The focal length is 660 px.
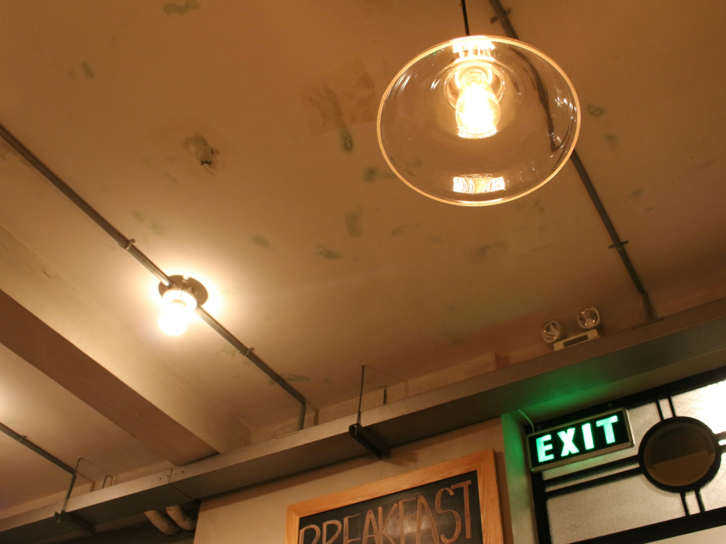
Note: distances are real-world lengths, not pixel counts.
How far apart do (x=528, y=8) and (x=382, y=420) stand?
219cm

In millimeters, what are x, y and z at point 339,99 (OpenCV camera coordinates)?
(-98, -727, 2789)

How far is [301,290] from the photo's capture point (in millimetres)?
3514

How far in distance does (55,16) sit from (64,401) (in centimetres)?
253

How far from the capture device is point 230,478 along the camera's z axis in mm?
4110

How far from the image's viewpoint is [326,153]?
2.95 metres

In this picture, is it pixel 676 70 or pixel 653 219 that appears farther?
pixel 653 219

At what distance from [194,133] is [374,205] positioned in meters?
0.88

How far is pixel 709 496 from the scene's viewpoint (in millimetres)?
2940

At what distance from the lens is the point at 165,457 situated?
4.14 meters

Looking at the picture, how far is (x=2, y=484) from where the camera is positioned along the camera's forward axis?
495 cm

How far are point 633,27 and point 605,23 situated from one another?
110mm

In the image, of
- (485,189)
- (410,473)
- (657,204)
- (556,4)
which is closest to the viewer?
(485,189)

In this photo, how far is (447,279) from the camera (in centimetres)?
342

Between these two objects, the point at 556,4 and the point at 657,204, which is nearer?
the point at 556,4

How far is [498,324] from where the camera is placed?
3622 mm

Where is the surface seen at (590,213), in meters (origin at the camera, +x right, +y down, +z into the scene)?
(1.07, -0.27, 3.10)

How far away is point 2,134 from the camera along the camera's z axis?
116 inches

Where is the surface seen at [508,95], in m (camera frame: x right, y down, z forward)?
(0.43, -0.52, 1.95)

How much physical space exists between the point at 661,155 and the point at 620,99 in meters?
0.36

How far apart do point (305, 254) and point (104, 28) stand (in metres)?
1.36

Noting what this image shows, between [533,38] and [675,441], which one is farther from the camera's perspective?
[675,441]

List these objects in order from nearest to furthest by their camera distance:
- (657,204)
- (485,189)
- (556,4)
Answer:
(485,189)
(556,4)
(657,204)
